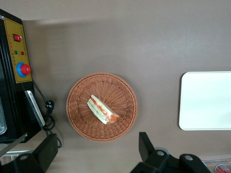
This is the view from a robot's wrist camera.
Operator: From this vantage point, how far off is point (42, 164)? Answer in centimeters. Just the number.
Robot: 11.2
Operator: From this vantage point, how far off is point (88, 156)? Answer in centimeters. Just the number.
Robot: 66.9
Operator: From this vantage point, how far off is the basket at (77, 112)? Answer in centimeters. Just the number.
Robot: 61.3
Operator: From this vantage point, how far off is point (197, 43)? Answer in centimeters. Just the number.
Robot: 58.3
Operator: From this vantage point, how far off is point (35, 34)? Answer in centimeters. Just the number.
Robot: 58.5
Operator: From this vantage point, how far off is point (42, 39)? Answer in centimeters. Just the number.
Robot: 58.9
